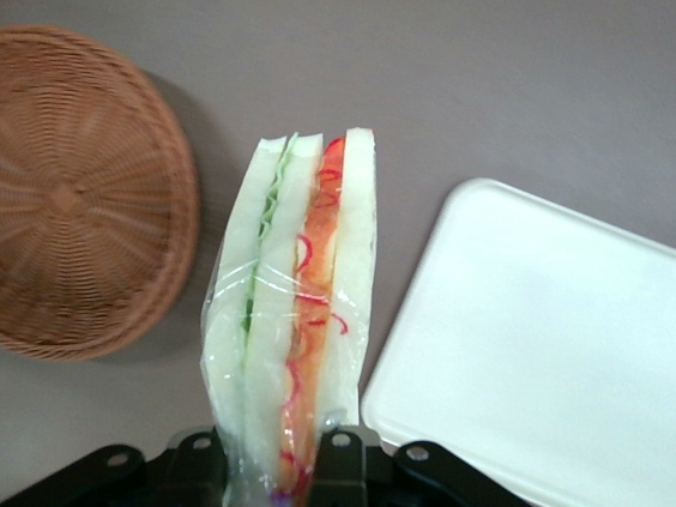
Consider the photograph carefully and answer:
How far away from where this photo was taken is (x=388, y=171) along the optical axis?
0.42m

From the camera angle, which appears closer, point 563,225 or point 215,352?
point 215,352

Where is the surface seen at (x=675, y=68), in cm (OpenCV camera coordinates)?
(27.8, -15.2, 38.0)

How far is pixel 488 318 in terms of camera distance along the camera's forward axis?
429mm

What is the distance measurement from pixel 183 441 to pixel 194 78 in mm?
389

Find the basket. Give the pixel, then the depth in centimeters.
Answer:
[59, 191], 44.4 centimeters

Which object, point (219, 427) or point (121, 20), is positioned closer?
point (219, 427)

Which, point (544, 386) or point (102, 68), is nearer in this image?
point (102, 68)

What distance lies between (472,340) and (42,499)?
1.277 ft

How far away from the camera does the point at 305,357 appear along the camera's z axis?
0.426ft

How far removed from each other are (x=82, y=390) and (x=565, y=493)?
503mm

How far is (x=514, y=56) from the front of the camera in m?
0.39

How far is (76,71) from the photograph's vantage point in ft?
1.34

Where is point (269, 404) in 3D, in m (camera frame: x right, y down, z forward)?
(-0.018, 0.040, 0.124)

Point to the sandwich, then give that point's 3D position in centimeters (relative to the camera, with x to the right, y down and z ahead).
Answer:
(295, 305), at (-1.2, 1.5, 13.6)

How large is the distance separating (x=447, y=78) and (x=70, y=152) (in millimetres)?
354

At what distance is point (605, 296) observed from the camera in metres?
0.41

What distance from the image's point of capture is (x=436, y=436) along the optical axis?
0.45 metres

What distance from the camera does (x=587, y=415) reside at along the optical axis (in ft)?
1.42

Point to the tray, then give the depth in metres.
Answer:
(562, 352), 0.426 metres
